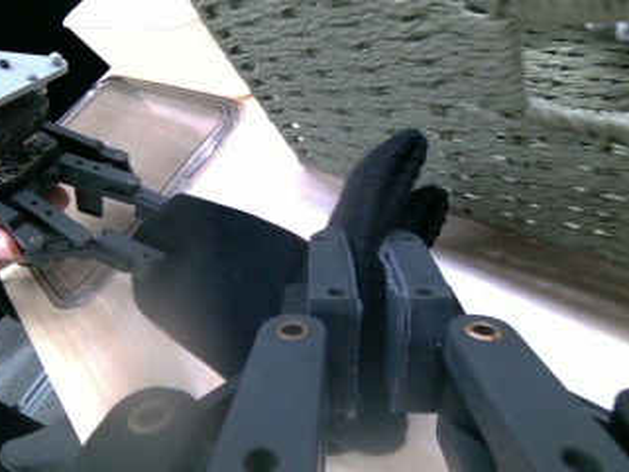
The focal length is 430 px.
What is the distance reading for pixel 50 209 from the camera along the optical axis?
244 mm

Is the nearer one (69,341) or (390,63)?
(390,63)

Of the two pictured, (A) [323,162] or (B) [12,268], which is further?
(B) [12,268]

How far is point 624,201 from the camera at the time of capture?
0.13 m

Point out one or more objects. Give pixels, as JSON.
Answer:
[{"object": "fabric", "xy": [390, 185]}]

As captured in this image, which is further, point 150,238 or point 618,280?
point 150,238

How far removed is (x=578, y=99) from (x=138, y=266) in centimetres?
24.7

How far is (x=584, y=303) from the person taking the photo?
15.5 cm

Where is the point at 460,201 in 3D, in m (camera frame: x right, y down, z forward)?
(0.064, -0.015, 0.186)

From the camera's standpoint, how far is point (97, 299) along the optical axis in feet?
0.97

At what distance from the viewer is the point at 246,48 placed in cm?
19.6

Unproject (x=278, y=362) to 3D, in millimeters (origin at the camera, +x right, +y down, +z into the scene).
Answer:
(-5, 18, 61)

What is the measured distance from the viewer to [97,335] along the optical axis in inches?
10.93

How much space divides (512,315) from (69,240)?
0.23 meters

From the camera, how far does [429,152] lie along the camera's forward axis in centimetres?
17.3

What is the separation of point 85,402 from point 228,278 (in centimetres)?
11.6

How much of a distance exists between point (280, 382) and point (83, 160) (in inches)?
10.58

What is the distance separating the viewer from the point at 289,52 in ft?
0.58
